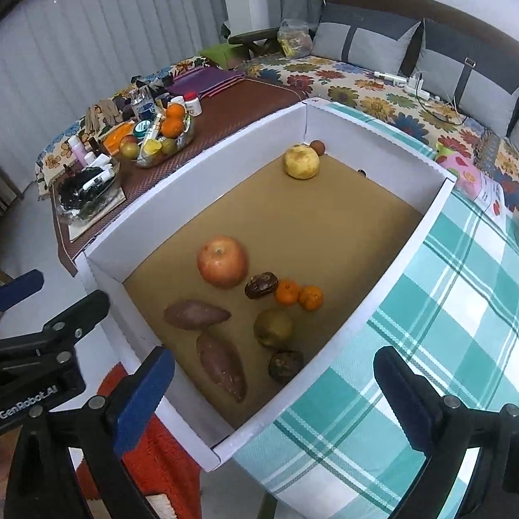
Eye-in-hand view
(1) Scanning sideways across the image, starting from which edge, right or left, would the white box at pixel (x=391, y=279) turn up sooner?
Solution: Right
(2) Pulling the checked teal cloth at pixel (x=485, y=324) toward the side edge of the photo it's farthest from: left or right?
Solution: Left
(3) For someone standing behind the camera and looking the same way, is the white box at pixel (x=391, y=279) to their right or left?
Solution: Right
